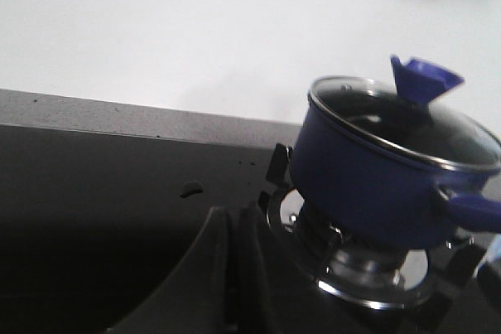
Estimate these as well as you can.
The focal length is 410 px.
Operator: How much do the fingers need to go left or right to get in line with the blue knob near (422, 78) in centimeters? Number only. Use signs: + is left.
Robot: -15
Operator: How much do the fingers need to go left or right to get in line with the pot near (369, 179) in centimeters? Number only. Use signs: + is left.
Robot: -10
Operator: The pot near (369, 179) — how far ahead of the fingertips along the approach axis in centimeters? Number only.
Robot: 17
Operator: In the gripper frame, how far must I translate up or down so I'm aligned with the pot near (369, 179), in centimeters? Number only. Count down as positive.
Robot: 8
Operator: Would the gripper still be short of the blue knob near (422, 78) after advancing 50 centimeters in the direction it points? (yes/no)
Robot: no
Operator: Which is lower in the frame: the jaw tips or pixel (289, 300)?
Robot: pixel (289, 300)
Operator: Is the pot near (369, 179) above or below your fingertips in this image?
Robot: above
